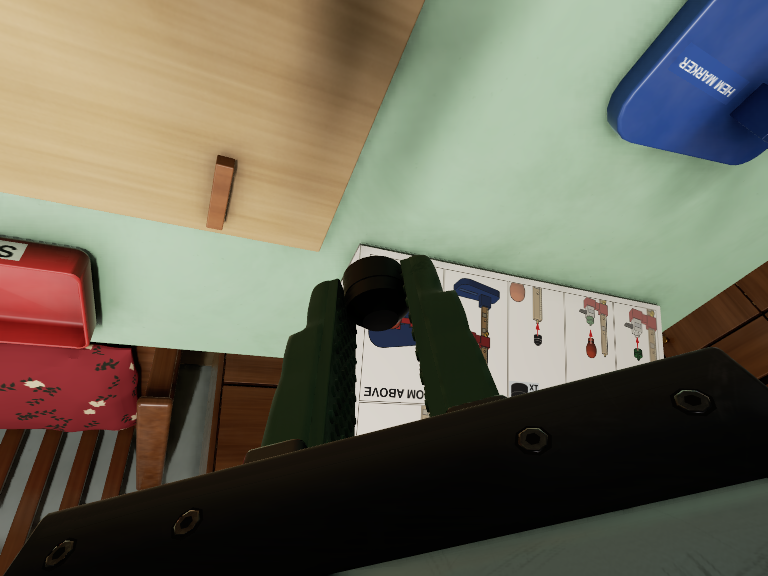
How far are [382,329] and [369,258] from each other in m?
0.024

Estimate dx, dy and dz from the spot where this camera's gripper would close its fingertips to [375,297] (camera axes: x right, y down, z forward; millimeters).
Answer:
(0, 2, -18)

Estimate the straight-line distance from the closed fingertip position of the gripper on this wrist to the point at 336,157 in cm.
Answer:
19.0

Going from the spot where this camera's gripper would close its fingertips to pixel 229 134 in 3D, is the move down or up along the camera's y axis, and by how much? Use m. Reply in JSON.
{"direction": "up", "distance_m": 0.105}

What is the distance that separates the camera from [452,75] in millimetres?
287

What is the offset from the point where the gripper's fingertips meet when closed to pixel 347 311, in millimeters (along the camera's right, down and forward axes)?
(-10, 6, -11)

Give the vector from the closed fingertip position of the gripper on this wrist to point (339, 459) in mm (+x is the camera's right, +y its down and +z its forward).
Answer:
(-4, 24, -90)

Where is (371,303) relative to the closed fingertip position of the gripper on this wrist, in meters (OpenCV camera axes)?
(-0.002, 0.004, -0.017)

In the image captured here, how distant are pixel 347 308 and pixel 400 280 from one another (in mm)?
20

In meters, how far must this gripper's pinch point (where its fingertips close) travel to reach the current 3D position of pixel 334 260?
0.258

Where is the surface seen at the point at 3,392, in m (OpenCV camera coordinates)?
(-0.912, 0.250, 1.016)

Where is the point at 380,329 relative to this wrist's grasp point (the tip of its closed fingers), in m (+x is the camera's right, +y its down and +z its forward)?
(0.001, 0.013, -0.009)

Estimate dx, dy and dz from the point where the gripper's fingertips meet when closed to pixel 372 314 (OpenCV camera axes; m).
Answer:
(-0.001, 0.007, -0.016)

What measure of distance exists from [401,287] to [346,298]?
1.9 centimetres

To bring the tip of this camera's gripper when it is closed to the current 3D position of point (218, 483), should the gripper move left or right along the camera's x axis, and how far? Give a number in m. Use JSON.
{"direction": "left", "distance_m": 0.023}

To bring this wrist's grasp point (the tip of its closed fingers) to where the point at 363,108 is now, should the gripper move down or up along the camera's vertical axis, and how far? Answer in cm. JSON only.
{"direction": "up", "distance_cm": 12.3}

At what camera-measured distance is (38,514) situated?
48.83 inches

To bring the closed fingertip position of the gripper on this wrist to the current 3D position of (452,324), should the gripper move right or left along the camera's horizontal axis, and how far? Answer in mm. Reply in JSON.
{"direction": "right", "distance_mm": 19}

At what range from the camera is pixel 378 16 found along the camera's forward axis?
0.246 meters

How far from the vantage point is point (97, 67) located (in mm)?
244
